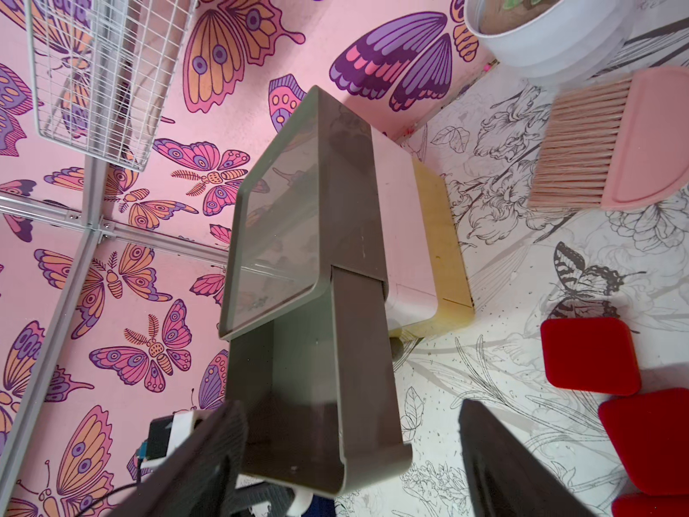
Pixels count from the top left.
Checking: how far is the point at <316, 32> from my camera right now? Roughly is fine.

15 in

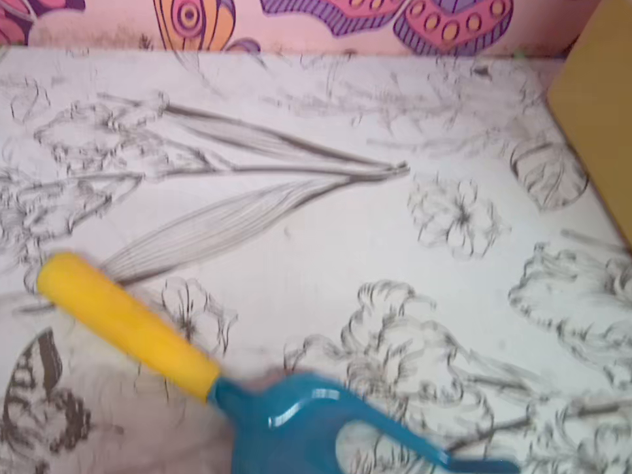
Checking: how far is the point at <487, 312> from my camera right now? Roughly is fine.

10 in

